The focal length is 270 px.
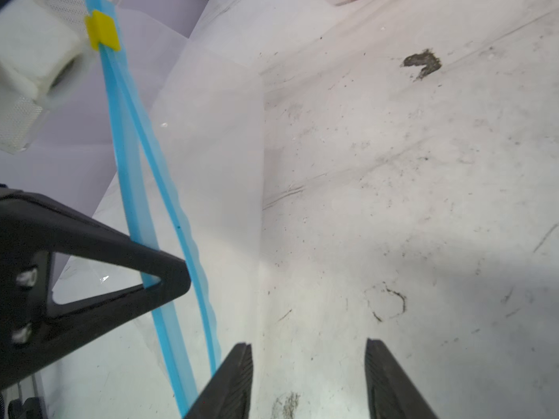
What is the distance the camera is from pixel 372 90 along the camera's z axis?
213mm

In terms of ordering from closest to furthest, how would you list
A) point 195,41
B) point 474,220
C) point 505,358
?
point 505,358, point 474,220, point 195,41

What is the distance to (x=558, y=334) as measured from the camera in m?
0.102

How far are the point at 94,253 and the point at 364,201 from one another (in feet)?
0.500

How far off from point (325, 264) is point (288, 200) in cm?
6.6

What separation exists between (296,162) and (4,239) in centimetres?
18.2

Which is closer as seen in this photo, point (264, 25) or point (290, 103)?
point (290, 103)

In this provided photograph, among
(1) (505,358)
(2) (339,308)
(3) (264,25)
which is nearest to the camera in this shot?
(1) (505,358)

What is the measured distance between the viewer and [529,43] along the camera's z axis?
0.481 ft

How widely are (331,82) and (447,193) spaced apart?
0.505 ft

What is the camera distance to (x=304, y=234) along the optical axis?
20.5 centimetres

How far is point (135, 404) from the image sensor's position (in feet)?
0.845

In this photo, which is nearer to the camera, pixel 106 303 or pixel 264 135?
pixel 106 303

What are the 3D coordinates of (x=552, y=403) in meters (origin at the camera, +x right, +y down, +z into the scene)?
(0.110, 0.073, 0.097)

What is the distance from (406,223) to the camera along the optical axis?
15.8 cm

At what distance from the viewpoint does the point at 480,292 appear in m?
0.123

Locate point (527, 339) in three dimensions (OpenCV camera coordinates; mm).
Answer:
(109, 54, 108)

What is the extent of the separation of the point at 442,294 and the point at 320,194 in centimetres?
10.7

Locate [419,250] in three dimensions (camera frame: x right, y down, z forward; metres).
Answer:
(0.082, 0.023, 0.148)

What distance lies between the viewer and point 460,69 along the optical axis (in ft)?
0.557

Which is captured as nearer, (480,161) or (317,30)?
(480,161)

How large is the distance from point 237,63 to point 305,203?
0.275 m

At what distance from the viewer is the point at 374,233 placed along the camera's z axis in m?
0.169
